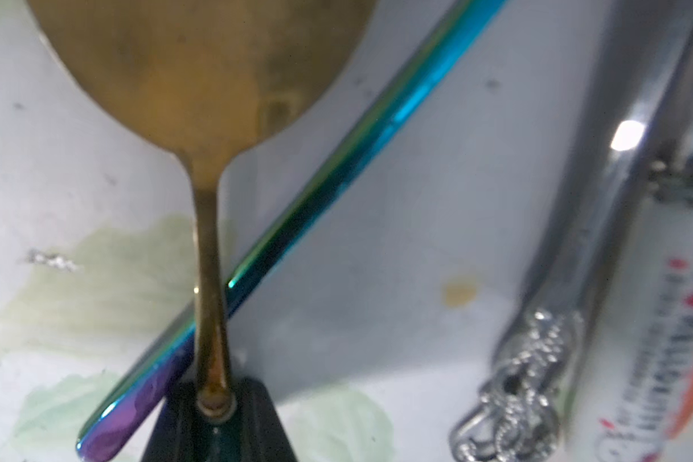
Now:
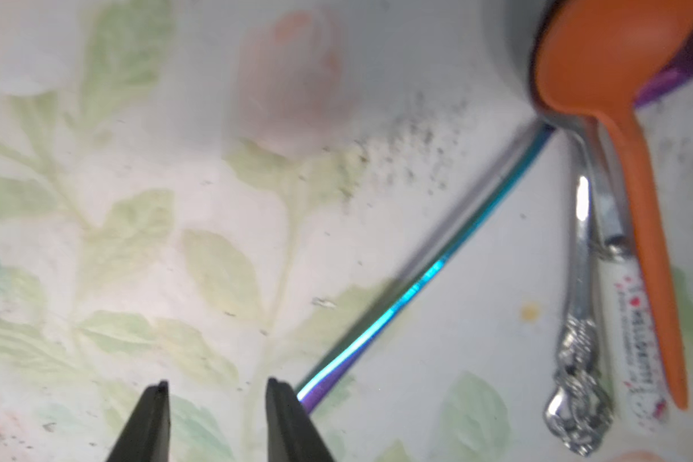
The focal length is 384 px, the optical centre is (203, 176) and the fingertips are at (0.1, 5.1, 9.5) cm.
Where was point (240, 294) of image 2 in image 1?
out of view
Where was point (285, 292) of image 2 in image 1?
out of view
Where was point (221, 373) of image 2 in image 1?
out of view
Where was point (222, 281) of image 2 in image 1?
out of view
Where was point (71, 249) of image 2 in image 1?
out of view
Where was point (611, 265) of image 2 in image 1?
[682, 217]
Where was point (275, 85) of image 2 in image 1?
out of view
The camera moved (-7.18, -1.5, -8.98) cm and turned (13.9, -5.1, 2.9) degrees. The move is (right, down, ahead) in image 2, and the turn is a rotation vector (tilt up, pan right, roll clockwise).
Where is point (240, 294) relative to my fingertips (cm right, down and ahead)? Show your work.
Match in image 1: out of view, so can't triangulate
Depth ≈ 16.3 cm
Right of the camera ≈ 1.6 cm
Down from the camera ≈ 4.7 cm
From the fingertips = (right, down, depth) − fingertips = (1.6, 4.7, 16.3) − (0.1, 5.1, 9.5) = (1.5, -0.4, 6.8) cm
Between the fingers? no
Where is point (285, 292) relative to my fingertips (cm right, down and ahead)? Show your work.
Match in image 1: out of view, so can't triangulate
Depth ≈ 16.1 cm
Right of the camera ≈ 3.4 cm
Down from the camera ≈ 4.5 cm
From the fingertips = (right, down, depth) − fingertips = (3.4, 4.5, 16.1) − (0.1, 5.1, 9.5) = (3.3, -0.6, 6.6) cm
Between the fingers? no
